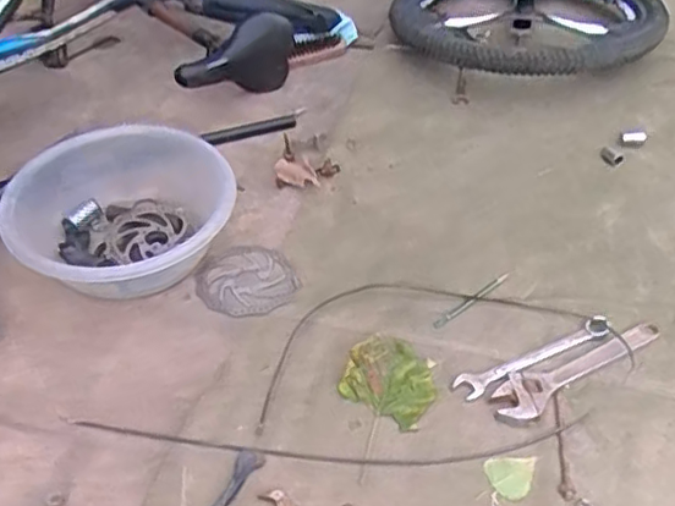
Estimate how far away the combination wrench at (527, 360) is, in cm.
102.7
